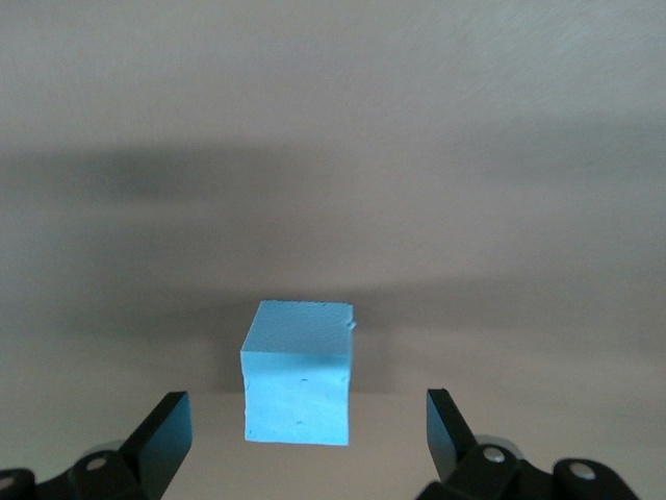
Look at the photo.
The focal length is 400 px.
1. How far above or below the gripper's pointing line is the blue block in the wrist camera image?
up by 0.003 meters
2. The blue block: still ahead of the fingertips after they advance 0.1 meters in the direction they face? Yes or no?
no
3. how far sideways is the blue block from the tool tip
left by 0.009 meters
